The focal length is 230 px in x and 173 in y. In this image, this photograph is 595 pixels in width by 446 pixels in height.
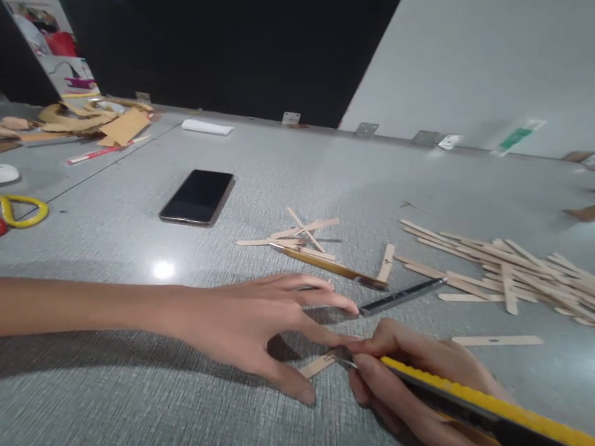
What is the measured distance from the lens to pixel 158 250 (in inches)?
9.70

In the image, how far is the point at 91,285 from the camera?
14.6cm

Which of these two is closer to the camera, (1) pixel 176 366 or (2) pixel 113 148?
(1) pixel 176 366

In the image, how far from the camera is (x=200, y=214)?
0.995ft

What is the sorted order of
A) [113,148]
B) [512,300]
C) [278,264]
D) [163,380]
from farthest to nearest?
[113,148] → [512,300] → [278,264] → [163,380]

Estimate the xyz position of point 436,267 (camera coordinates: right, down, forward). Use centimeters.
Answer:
(16.9, 7.7, 34.3)

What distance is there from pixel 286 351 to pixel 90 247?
10.48 inches

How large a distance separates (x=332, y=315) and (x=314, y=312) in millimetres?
19

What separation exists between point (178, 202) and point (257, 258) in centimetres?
16.4

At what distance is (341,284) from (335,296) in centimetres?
5.5

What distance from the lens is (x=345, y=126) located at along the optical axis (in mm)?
727

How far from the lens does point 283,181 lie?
44.0 cm

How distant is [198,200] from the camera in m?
0.322

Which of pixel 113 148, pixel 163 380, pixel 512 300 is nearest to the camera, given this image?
pixel 163 380

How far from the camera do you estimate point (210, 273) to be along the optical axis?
24.4cm

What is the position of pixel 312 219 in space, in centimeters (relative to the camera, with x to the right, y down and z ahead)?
(2.0, -0.8, 36.5)

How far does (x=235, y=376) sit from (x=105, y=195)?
0.362m

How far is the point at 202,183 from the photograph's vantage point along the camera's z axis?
1.178ft

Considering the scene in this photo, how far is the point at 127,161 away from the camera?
387 millimetres

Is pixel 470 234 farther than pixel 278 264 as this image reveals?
Yes

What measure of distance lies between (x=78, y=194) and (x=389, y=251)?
47.3cm

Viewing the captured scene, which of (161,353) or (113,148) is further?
(113,148)

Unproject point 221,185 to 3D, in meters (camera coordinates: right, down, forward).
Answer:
(-0.128, -0.085, 0.367)
